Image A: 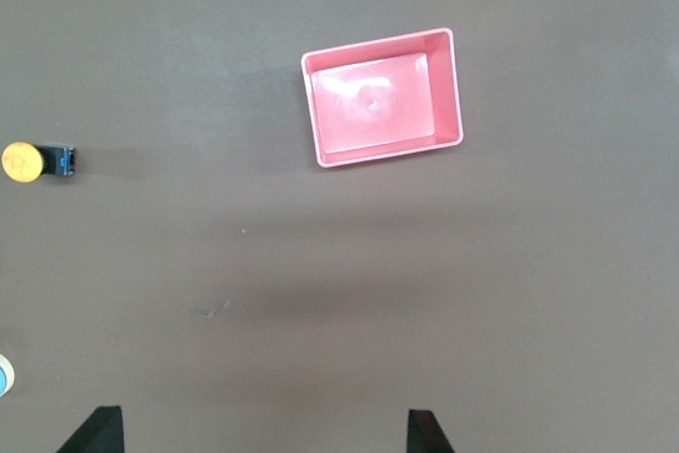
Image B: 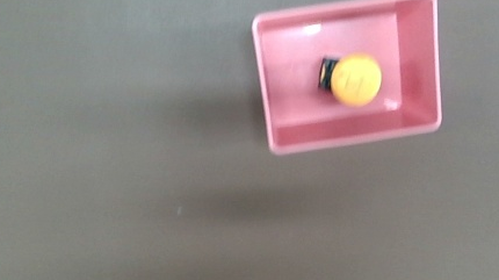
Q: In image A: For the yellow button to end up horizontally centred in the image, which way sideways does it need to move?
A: right
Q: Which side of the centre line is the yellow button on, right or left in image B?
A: right
